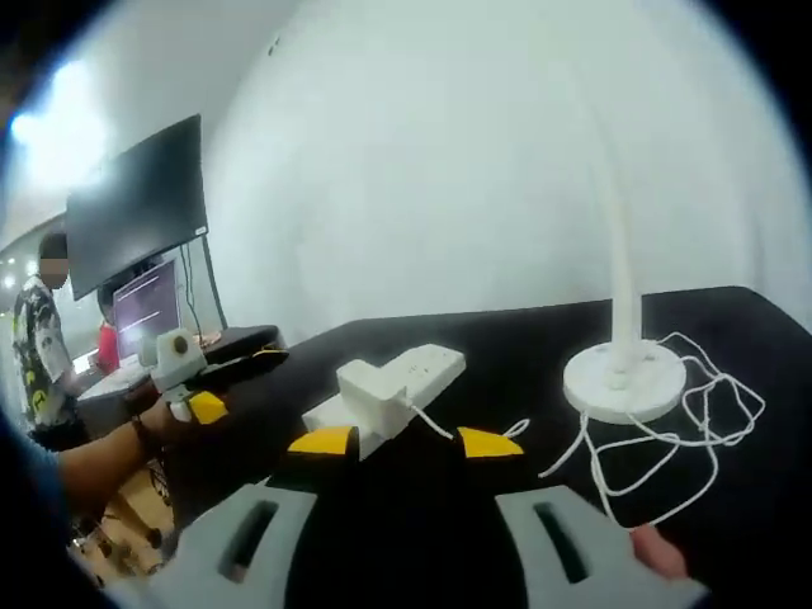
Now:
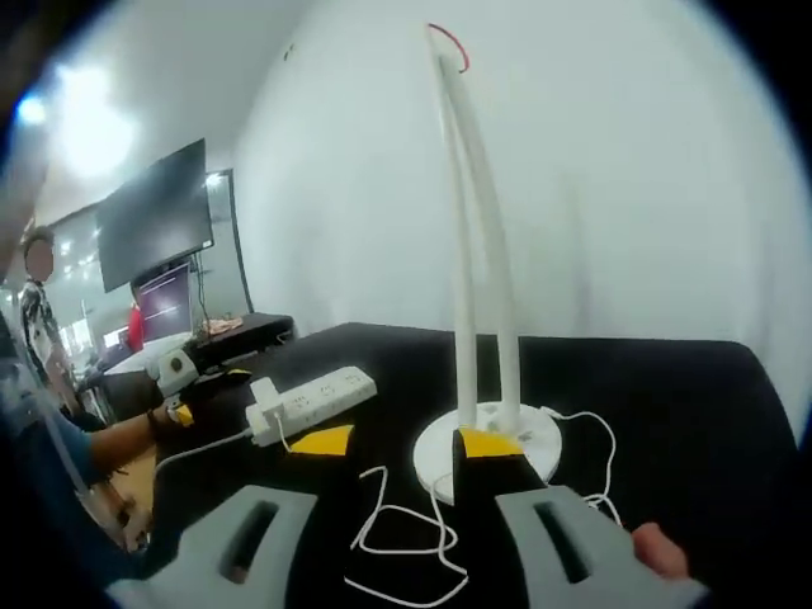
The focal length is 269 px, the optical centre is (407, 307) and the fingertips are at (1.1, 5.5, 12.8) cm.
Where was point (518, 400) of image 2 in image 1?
[643, 346]
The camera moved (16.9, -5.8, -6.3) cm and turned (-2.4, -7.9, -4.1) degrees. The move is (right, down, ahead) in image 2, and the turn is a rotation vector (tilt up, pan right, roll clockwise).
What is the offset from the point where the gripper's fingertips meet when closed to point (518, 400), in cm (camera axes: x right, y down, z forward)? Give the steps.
Match in image 1: (643, 346)
Lens distortion: too large to triangulate
Estimated depth ≈ 23.0 cm
Right of the camera ≈ 10.6 cm
Down from the camera ≈ 8.9 cm
Offset = (right, down, depth) - fingertips = (10.6, 8.9, 23.0) - (1.1, 5.5, 12.8) = (9.5, 3.4, 10.2) cm
Is that point where the fingertips would close? no
